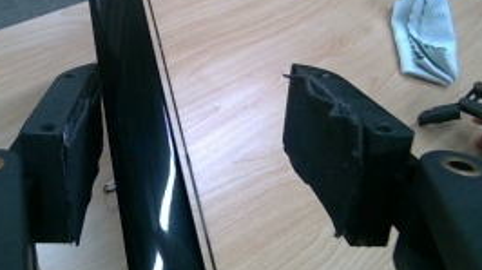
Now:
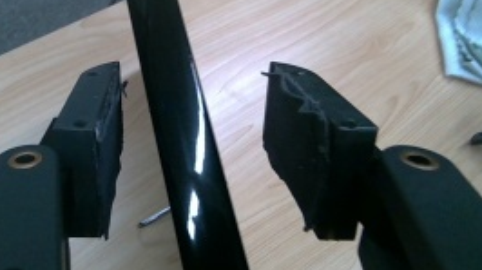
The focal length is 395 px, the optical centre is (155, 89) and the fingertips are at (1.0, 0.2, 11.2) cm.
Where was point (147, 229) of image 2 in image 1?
[112, 195]
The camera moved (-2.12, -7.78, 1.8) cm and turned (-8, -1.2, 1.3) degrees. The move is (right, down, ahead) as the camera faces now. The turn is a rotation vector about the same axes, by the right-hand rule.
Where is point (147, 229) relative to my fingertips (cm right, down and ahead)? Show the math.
Match in image 1: (112, 195)
Lens distortion: small
Without the rotation = (112, 195) rotated by (8, 1.2, -1.3) degrees = (123, 138)
Disparity in y = 138 - 229 = -91 px
Pixels from centre = 138 - 89 = 49 px
Depth = (focal length * move down - pixels from centre * move ahead) / disparity = (395 * (-7.78) - 49 * 1.8) / (-91) = (-3073.1 - 88.2) / (-91) = -3161.3 / (-91) = 34.7 cm
Right of the camera = (x - centre x) * depth / focal length = (147 - 155) * 34.7 / 395 = -0.7 cm
Down from the camera = (y - centre y) * depth / focal length = (229 - 89) * 34.7 / 395 = 12.3 cm
From the fingertips = (right, down, depth) - fingertips = (-0.7, 12.3, 34.7) - (1.0, 0.2, 11.2) = (-1.7, 12.1, 23.5) cm
Would the fingertips close on that exact spot? no
